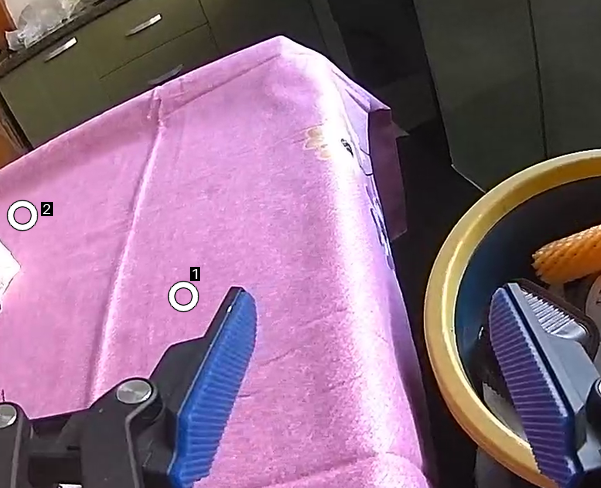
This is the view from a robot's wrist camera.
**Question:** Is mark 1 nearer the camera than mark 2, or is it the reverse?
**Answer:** mark 1

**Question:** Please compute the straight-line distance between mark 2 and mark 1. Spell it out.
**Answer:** three hundred seven millimetres

